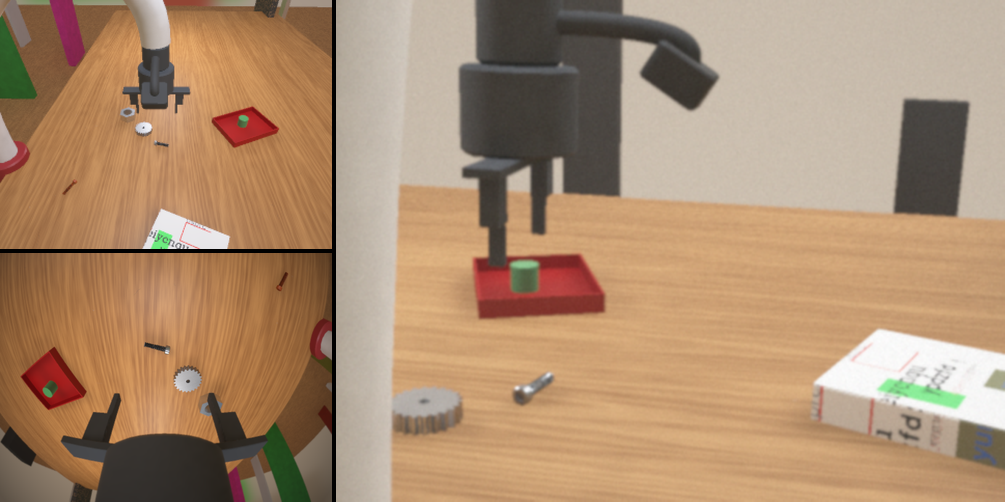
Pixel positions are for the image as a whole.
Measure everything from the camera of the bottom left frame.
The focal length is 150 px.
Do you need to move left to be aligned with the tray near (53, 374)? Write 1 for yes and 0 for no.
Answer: 1
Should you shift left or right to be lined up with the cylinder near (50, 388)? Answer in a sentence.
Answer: The cylinder near (50, 388) lies to the gripper's left.
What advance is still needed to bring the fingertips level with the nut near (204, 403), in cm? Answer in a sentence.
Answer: The fingertips would draw even with the nut near (204, 403) after a forward move of 8.2 centimeters.
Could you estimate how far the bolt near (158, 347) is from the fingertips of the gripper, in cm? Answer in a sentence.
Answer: The separation between the fingertips and the bolt near (158, 347) measures 9.2 centimeters.
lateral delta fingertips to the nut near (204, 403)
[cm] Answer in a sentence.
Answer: To be in line with the nut near (204, 403), the fingertips should slide 6.9 centimeters right.
